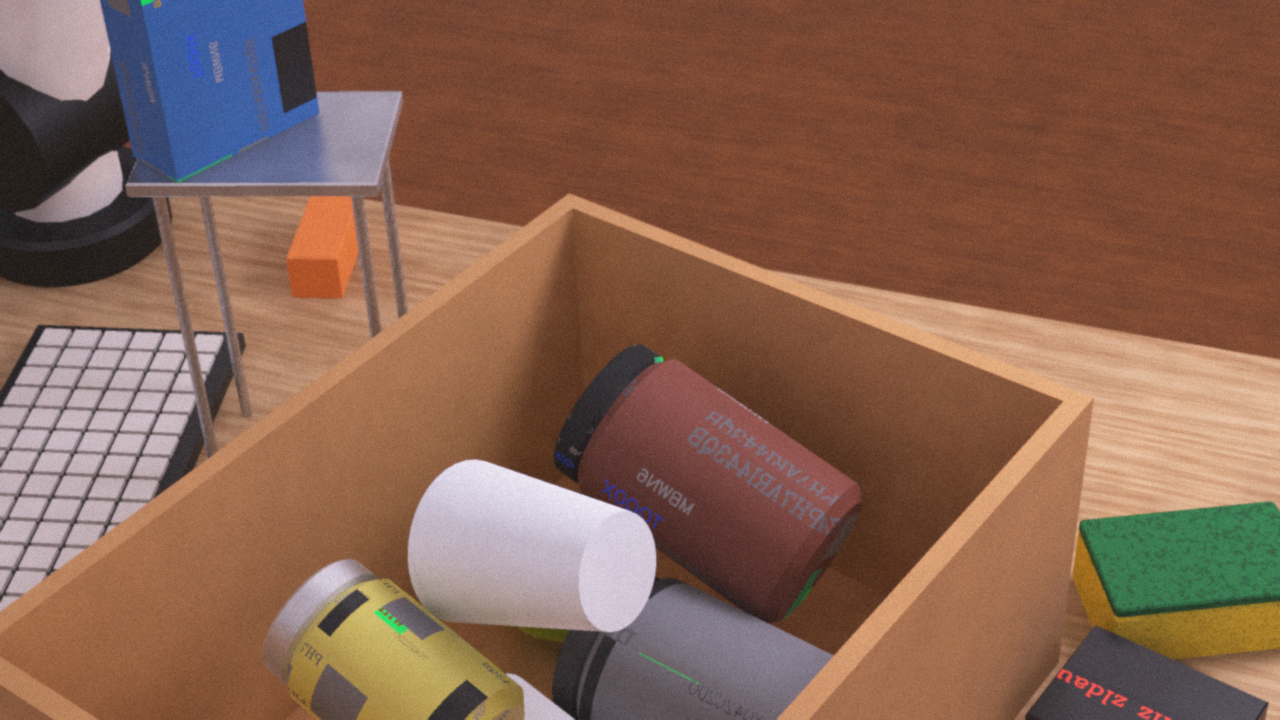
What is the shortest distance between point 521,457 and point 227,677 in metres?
0.215

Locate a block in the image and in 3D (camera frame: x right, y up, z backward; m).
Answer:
[323,249], at (-0.198, 0.069, -1.271)

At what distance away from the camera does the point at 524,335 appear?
1.054m

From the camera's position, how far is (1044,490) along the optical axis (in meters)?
0.902

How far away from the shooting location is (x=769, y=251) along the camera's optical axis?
2.547m

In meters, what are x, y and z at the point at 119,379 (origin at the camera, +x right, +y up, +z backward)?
(-0.306, -0.011, -1.197)

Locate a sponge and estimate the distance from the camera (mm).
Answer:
[1184, 578], 1004 mm

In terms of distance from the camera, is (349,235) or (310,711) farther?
(349,235)

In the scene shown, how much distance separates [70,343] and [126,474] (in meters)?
0.136

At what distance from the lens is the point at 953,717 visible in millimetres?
910

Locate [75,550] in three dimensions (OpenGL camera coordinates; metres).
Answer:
(-0.300, -0.101, -1.081)

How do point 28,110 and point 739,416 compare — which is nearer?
point 739,416

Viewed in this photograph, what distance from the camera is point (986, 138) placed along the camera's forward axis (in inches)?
107.94

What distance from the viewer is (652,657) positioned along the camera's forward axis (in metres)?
0.910

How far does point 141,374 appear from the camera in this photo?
3.937 ft

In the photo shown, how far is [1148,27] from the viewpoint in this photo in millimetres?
2968

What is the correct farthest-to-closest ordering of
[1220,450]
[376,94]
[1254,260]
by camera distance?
1. [1254,260]
2. [1220,450]
3. [376,94]

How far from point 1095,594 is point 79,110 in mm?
675

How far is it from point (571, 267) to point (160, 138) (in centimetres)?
22.0
